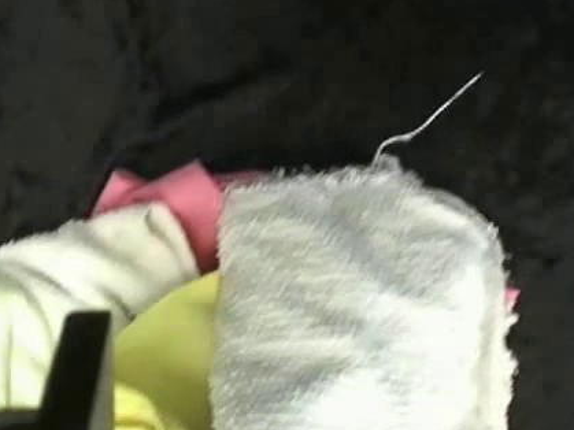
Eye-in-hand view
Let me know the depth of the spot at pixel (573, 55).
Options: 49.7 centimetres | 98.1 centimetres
49.7 centimetres
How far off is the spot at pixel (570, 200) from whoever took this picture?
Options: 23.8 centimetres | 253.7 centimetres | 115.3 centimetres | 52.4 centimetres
52.4 centimetres
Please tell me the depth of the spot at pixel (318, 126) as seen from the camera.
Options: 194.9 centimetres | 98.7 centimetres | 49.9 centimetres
49.9 centimetres
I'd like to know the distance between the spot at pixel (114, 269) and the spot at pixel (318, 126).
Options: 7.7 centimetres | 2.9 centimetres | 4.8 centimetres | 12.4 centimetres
12.4 centimetres
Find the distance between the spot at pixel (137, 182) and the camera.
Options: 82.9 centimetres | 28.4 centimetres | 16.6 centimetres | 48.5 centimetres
48.5 centimetres
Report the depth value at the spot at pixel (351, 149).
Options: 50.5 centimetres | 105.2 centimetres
50.5 centimetres
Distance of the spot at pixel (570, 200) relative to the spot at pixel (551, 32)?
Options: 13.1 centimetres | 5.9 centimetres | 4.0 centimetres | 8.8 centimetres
8.8 centimetres
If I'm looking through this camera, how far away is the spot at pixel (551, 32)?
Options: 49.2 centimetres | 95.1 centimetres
49.2 centimetres
